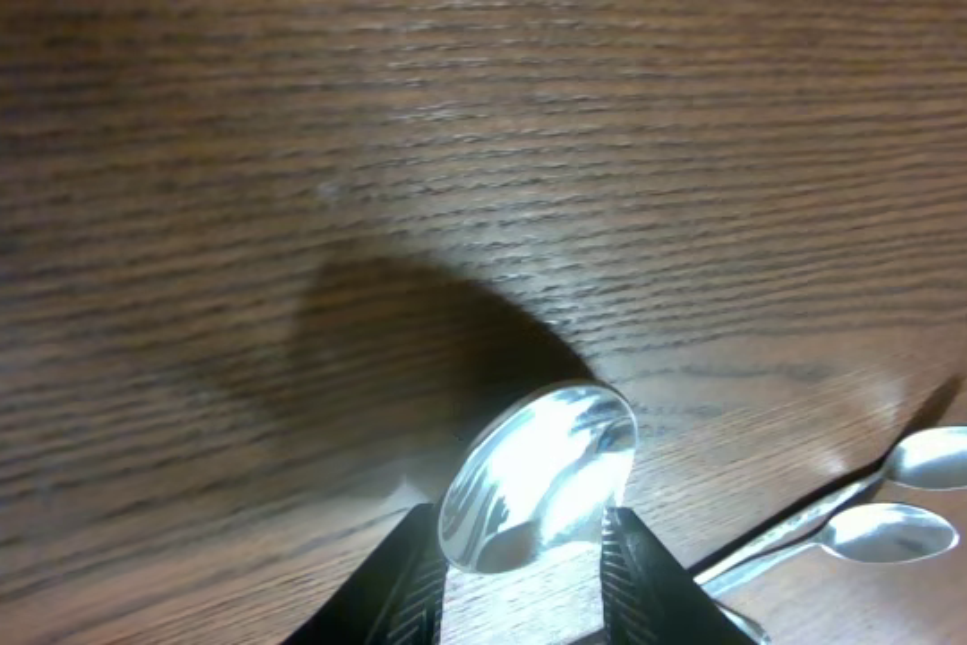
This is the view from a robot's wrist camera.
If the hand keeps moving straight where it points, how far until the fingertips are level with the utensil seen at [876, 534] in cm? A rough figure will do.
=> 7 centimetres
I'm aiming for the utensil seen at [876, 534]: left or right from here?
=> right
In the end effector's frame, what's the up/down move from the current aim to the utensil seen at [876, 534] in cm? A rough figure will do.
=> down by 7 centimetres
